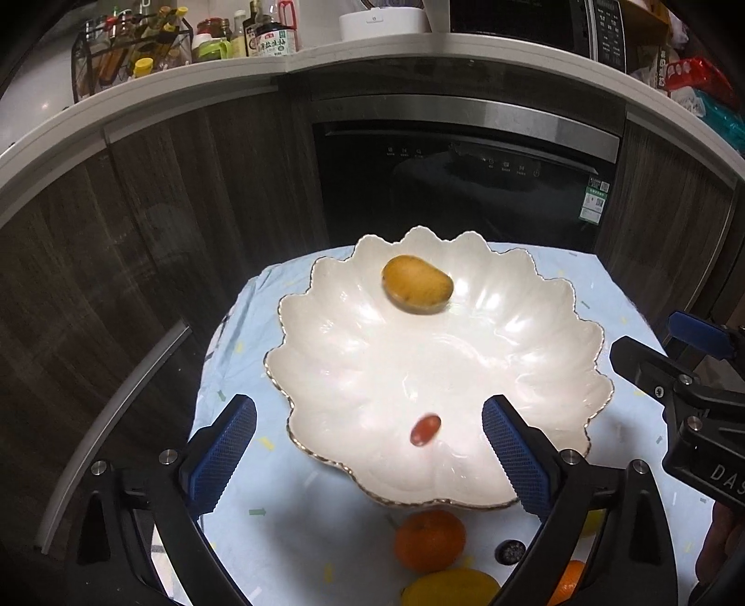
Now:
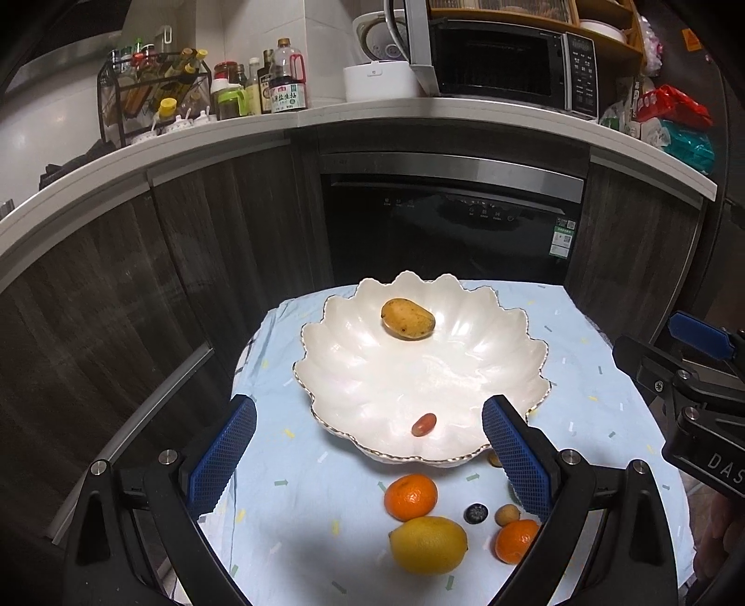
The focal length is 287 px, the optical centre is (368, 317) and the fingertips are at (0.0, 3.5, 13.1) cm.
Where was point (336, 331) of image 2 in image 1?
[327, 304]
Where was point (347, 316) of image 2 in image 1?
[342, 284]
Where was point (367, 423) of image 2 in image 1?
[367, 436]
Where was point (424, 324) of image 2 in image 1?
[436, 291]
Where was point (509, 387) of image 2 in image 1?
[556, 380]
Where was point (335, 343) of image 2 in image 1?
[326, 320]
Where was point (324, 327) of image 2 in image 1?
[310, 299]
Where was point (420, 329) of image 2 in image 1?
[430, 297]
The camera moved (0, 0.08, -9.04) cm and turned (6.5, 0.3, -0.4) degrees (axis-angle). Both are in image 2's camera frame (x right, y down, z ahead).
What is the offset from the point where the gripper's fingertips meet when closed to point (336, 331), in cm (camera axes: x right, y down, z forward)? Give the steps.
Match in image 1: (327, 304)
Lens distortion: small
Without the rotation = (327, 304) rotated by (-6.5, -0.3, 0.4) degrees = (325, 336)
Parallax in x = 325 - 336 = -11 px
Pixels from centre = 325 - 368 = -43 px
Depth = (focal length · move right - pixels from centre · move ahead) / parallax = (287 · 0 - (-43) · (-9.04)) / (-11) = (0 - 388.72) / (-11) = -388.72 / (-11) = 35.3 cm
Right of the camera = (x - centre x) · depth / focal length = (336 - 368) · 35.3 / 287 = -3.9 cm
Down from the camera = (y - centre y) · depth / focal length = (331 - 317) · 35.3 / 287 = 1.7 cm
From the fingertips = (right, down, depth) - fingertips = (-3.9, 1.7, 35.3) - (0.0, 3.5, 13.1) = (-3.9, -1.8, 22.2) cm
Between the fingers? no
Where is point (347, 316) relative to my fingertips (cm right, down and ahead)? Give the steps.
Match in image 1: (342, 284)
Lens distortion: small
Without the rotation = (342, 284) rotated by (-6.5, -0.3, 0.4) degrees = (341, 317)
Parallax in x = 341 - 347 = -6 px, too small to triangulate
Depth by eye ≈ 38.0 cm
Right of the camera = (x - centre x) · depth / focal length = (347 - 368) · 38.0 / 287 = -2.8 cm
Down from the camera = (y - centre y) · depth / focal length = (316 - 317) · 38.0 / 287 = -0.1 cm
From the fingertips = (right, down, depth) - fingertips = (-2.8, -0.1, 38.0) - (0.0, 3.5, 13.1) = (-2.8, -3.6, 24.9) cm
Between the fingers? no
